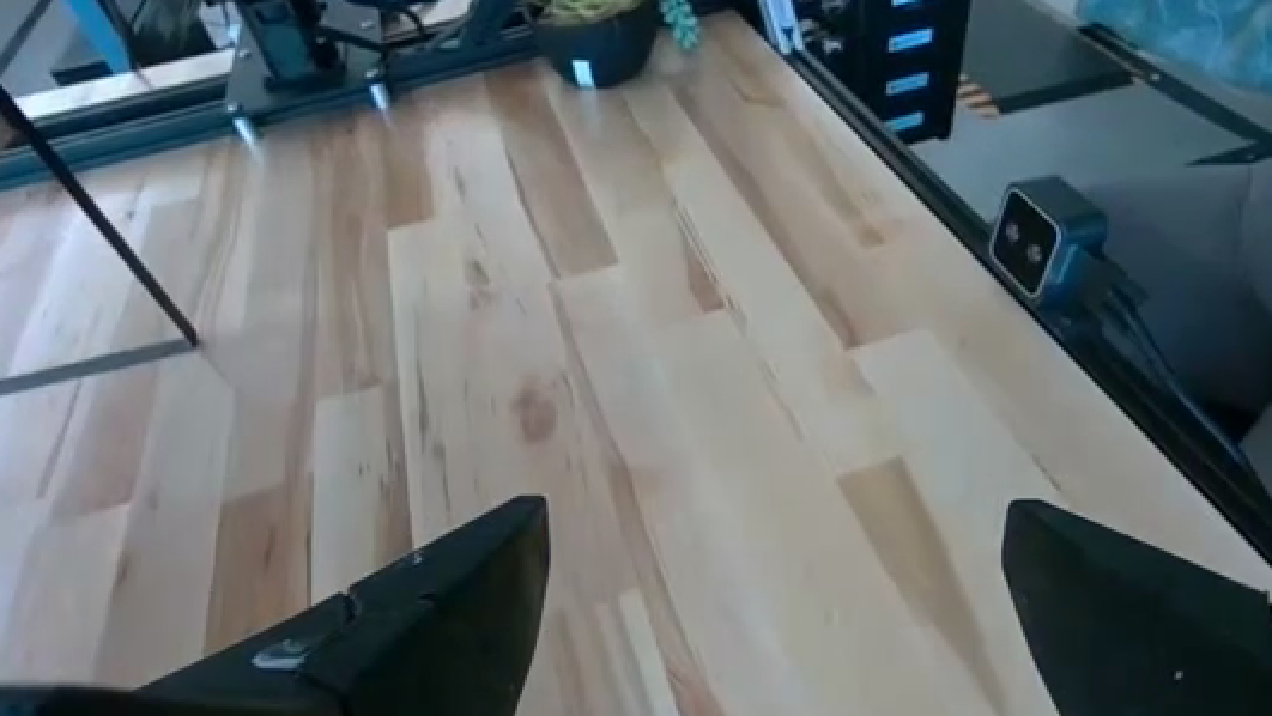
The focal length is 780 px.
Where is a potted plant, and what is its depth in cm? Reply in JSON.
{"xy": [600, 13], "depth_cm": 56.5}
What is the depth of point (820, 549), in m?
0.323
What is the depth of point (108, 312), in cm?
48.0
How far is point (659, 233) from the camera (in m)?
0.482
